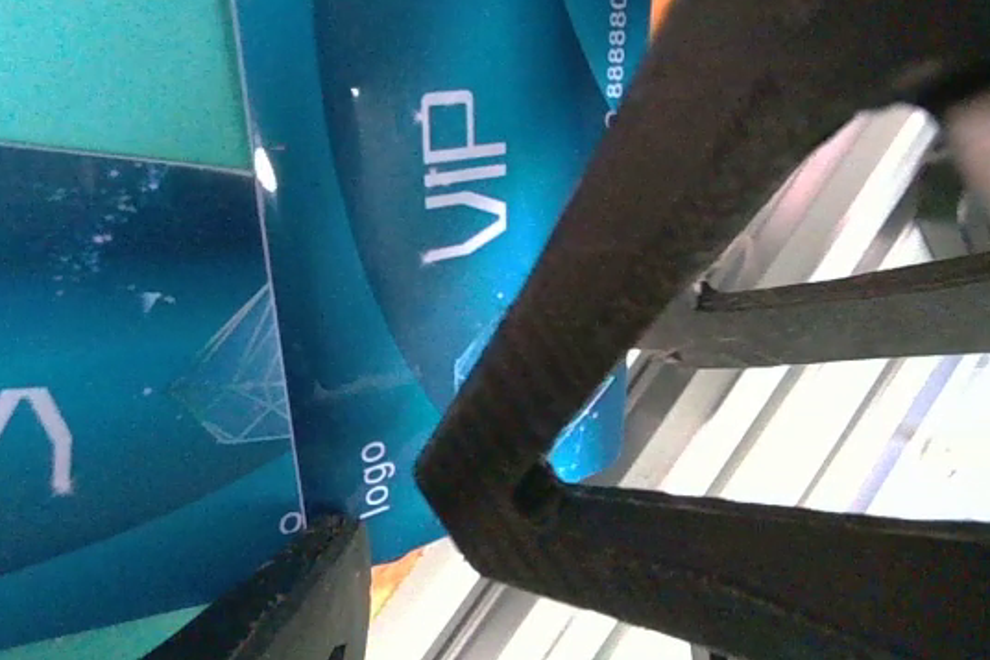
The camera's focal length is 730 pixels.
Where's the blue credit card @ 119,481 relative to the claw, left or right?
left
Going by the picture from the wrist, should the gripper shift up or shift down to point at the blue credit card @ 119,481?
up
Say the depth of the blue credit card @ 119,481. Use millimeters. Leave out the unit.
78
